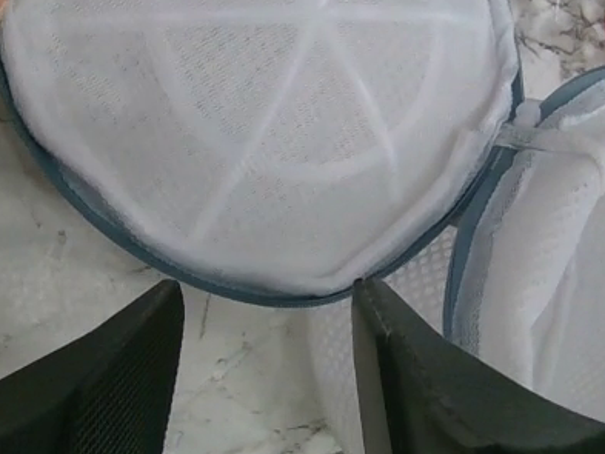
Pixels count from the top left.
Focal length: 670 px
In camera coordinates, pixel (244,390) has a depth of 24.1 centimeters.
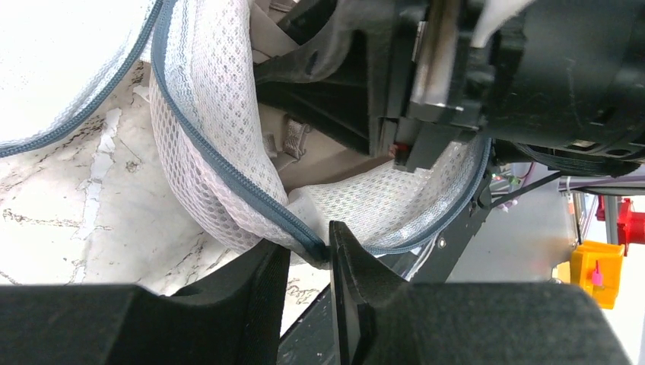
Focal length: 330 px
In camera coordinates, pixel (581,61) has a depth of 8.4 centimeters.
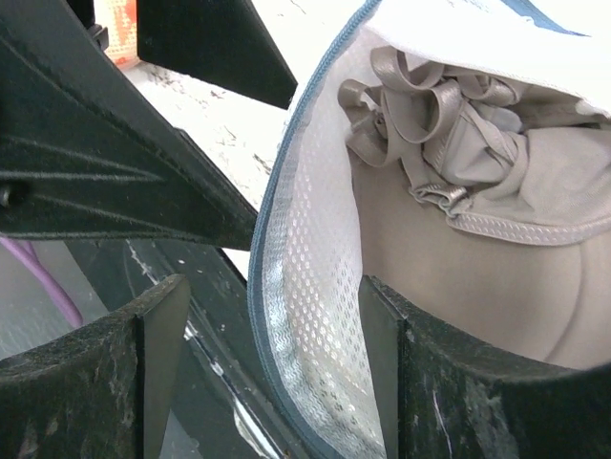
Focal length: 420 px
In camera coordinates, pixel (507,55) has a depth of 14.5 centimeters.
